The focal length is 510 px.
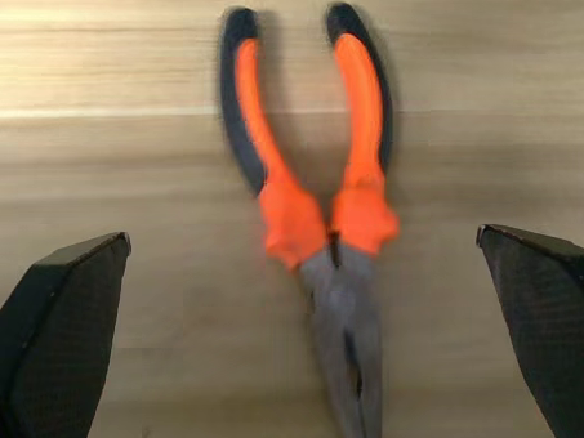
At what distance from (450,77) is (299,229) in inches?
3.49

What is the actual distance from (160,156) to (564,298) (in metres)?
0.13

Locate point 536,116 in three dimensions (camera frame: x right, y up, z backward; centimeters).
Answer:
(9.1, 3.8, -19.2)

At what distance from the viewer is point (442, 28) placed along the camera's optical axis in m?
0.20

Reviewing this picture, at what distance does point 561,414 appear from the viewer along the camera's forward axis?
0.263ft

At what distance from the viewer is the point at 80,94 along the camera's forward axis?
17.2 cm

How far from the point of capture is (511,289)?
96 mm

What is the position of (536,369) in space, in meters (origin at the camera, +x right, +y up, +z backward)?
(0.040, -0.025, -0.086)

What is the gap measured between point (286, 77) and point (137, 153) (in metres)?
0.06

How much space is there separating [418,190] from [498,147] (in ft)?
0.12

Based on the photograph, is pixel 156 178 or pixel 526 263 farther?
pixel 156 178

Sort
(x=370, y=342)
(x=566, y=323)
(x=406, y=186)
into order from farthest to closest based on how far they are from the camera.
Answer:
1. (x=406, y=186)
2. (x=370, y=342)
3. (x=566, y=323)

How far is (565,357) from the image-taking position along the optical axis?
0.260 feet

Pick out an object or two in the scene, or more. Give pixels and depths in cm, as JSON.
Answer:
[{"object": "orange-and-black pliers", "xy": [313, 205], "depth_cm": 15.7}]

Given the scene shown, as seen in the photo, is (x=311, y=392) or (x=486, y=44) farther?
(x=486, y=44)

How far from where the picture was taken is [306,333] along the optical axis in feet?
0.52

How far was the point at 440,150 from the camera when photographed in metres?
0.18

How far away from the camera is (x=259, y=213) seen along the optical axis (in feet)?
0.55
